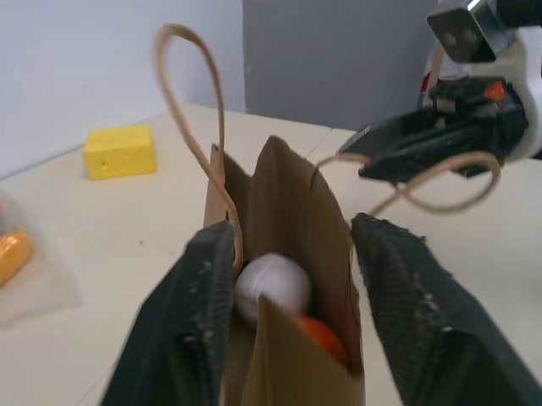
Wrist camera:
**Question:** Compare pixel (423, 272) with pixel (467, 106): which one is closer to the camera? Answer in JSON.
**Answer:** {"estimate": "pixel (423, 272)"}

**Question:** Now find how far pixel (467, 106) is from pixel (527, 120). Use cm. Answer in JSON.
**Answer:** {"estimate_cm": 3.3}

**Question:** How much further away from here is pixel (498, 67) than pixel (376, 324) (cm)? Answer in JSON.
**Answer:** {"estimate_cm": 11.4}

